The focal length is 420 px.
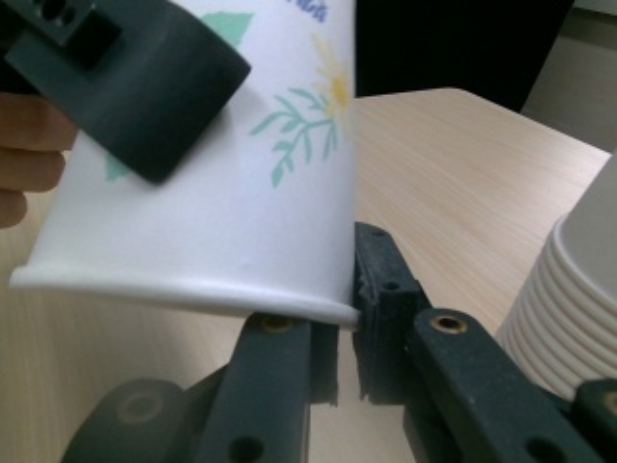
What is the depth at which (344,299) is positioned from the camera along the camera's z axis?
0.08 m

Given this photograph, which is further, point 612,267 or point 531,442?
point 612,267

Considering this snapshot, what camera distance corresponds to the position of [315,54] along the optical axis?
3.38 inches

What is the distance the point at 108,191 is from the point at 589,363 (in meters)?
0.15

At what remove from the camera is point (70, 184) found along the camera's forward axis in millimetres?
76

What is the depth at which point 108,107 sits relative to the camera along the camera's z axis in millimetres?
66

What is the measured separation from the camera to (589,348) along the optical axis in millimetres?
133

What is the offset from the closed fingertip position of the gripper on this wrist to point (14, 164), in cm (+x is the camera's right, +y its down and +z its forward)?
(-10.1, -2.8, 1.9)

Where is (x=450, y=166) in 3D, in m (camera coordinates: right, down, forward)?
(0.137, -0.063, 0.409)

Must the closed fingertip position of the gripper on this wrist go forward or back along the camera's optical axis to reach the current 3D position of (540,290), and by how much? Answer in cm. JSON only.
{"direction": "forward", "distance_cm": 3.9}

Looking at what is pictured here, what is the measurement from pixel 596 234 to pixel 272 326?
0.11m

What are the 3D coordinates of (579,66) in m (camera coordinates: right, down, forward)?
(0.839, -0.512, 1.307)

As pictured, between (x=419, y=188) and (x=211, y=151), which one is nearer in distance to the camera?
(x=211, y=151)

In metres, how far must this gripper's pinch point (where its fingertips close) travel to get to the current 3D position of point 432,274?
0.18

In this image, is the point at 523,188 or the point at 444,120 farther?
the point at 444,120

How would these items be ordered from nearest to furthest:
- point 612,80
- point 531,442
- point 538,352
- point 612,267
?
point 531,442 < point 612,267 < point 538,352 < point 612,80

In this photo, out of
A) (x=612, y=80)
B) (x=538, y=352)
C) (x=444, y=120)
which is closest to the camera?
(x=538, y=352)

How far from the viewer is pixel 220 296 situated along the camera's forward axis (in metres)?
0.07

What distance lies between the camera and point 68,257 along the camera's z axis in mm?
70

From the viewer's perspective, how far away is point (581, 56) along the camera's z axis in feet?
4.24

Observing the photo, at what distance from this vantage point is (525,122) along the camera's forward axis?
1.738 ft

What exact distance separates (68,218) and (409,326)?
0.210ft

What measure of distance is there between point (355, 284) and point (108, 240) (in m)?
0.05

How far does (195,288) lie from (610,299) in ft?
0.40

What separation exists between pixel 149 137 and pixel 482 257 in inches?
10.90

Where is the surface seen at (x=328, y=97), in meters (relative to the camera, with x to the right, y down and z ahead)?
(0.004, -0.028, 0.087)

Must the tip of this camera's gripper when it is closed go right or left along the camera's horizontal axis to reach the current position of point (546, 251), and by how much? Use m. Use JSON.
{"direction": "right", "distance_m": 0.079}
